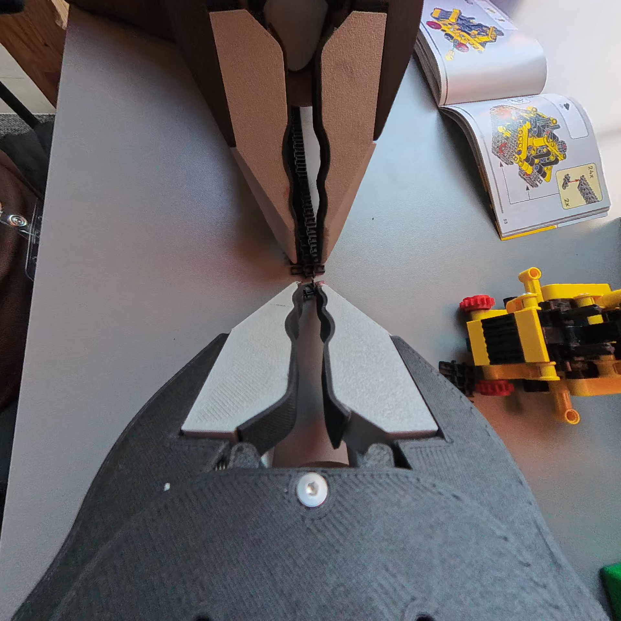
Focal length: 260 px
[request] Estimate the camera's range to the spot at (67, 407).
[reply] 5.0 inches
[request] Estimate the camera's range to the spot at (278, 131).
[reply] 4.4 inches
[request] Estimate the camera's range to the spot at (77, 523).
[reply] 1.9 inches
